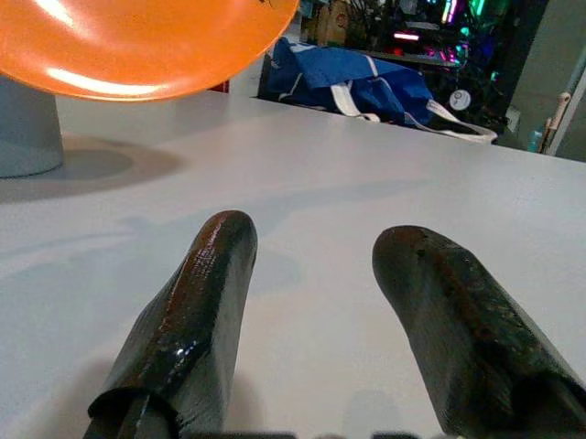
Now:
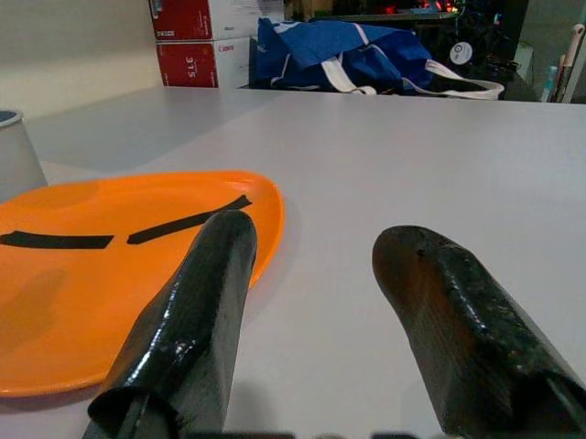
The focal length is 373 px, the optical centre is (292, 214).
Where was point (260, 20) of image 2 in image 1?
[278, 38]
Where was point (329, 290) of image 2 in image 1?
[336, 268]
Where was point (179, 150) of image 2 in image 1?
[190, 138]
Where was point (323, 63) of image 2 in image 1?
[333, 87]
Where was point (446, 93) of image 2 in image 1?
[444, 132]
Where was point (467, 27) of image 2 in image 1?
[467, 78]
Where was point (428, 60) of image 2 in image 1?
[430, 100]
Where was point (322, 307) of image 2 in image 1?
[330, 281]
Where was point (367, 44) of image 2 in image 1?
[376, 76]
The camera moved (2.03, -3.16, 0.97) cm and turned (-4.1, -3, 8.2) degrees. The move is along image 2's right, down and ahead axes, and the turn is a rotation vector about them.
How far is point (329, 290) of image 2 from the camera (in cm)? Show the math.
Same point in image 1: (336, 268)
Lens distortion: small
Corrected for the turn = (336, 268) rotated by (4.1, 3, -8.2) degrees = (361, 233)
Shift in y = 233 - 290 = -57 px
Pixels from centre = 233 - 214 = 19 px
Depth = (focal length * move down - pixels from centre * move ahead) / shift = (373 * (-3.16) - 19 * 0.97) / (-57) = (-1178.68 - 18.43) / (-57) = -1197.11 / (-57) = 21.0 cm
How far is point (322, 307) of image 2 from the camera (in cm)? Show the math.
Same point in image 1: (330, 281)
Lens distortion: small
Corrected for the turn = (330, 281) rotated by (4.1, 3, -8.2) degrees = (357, 247)
Shift in y = 247 - 307 = -60 px
Pixels from centre = 247 - 214 = 33 px
Depth = (focal length * move down - pixels from centre * move ahead) / shift = (373 * (-3.16) - 33 * 0.97) / (-60) = (-1178.68 - 32.01) / (-60) = -1210.69 / (-60) = 20.2 cm
